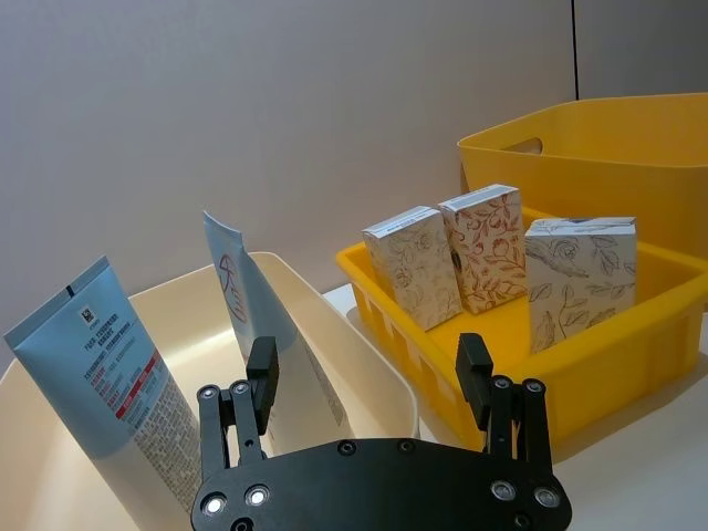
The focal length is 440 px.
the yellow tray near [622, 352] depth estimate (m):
0.24
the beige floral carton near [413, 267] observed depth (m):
0.36
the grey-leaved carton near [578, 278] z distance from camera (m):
0.27
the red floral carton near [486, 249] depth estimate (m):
0.37
